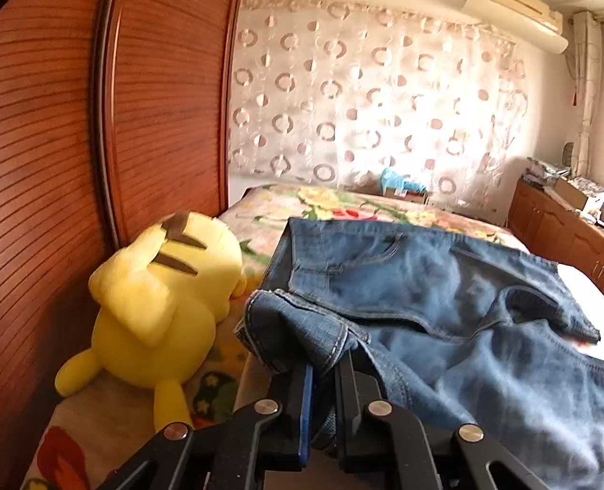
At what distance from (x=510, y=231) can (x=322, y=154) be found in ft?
5.054

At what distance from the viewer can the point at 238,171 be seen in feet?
6.976

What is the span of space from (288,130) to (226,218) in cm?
116.9

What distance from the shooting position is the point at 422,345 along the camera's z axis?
22.1 cm

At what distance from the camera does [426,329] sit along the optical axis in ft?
0.812

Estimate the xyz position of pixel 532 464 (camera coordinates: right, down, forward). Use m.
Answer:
(0.152, 0.140, 0.108)

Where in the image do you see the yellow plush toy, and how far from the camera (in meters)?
(159, 312), 0.377 meters

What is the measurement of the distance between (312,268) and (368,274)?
67 mm

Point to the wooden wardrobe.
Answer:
(45, 149)

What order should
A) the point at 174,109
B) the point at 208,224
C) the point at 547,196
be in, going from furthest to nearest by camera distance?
the point at 547,196, the point at 174,109, the point at 208,224

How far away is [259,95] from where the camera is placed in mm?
1848

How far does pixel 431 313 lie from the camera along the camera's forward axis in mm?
291

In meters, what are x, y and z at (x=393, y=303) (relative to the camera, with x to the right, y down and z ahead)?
(0.097, 0.061, 0.300)

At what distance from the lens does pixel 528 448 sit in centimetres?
12.1

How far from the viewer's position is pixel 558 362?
205 mm

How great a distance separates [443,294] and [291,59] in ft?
6.283

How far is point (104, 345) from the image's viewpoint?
1.205ft

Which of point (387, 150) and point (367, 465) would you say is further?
point (387, 150)
